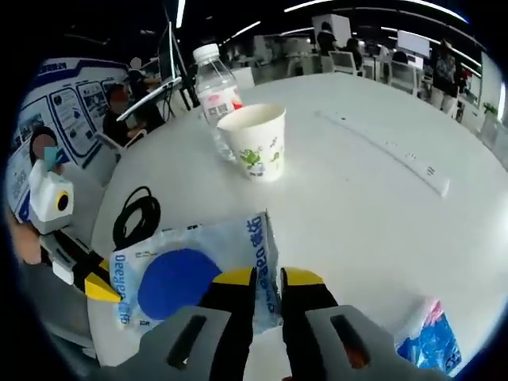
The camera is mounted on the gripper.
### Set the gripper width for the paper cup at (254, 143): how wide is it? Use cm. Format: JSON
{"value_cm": 6.3}

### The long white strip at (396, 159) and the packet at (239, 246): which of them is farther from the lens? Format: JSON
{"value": "long white strip"}

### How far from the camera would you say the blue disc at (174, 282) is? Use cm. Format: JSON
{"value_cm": 12.5}

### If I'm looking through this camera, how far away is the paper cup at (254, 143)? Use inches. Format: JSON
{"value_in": 6.3}

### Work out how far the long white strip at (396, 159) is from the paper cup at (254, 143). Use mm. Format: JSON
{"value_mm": 212}

